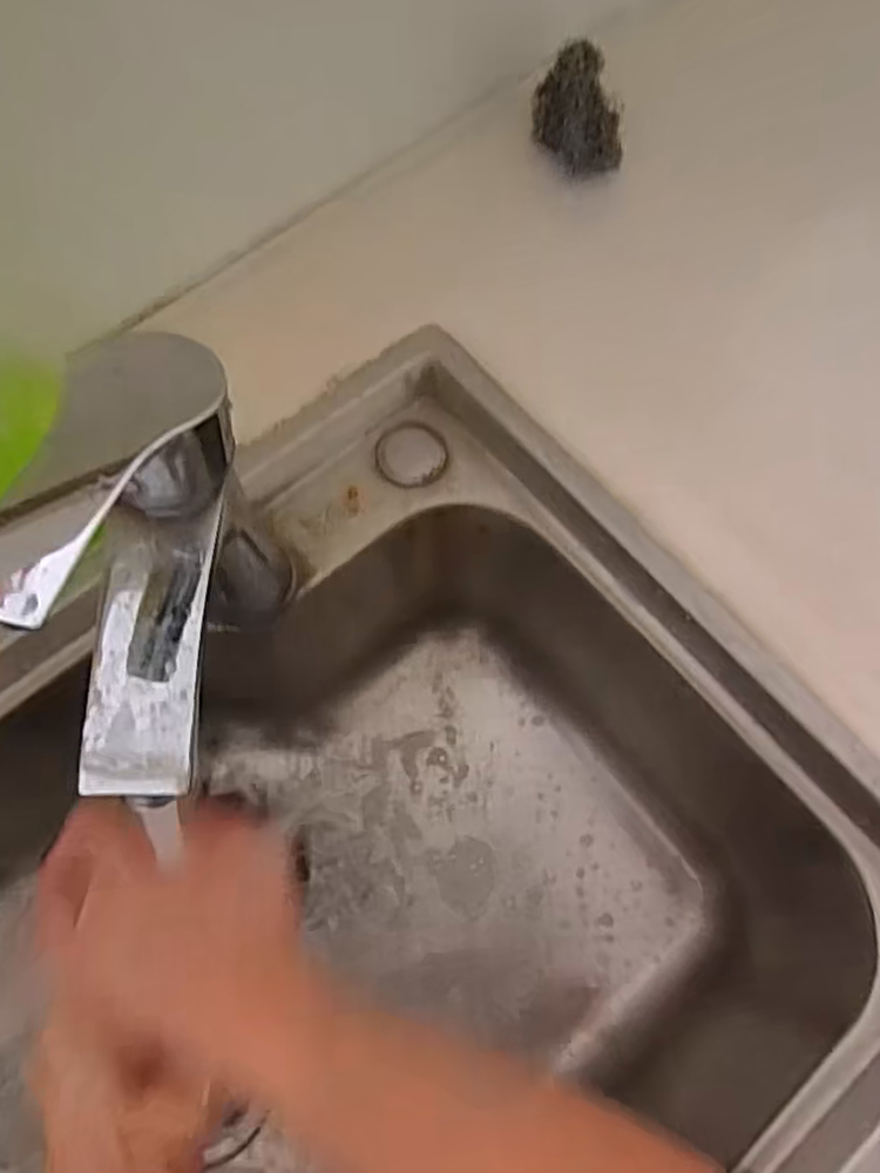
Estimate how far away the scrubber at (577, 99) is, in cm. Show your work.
Edge pixels: (574, 39), (583, 178)
Physical size ≈ 8.5 cm
Size in pixels = sqrt((583 - 574)^2 + (178 - 39)^2) = 139 px
Focal length ≈ 790 px
Depth = focal length * physical size / size in pixels = 790 * 8.5 / 139 = 48.3 cm
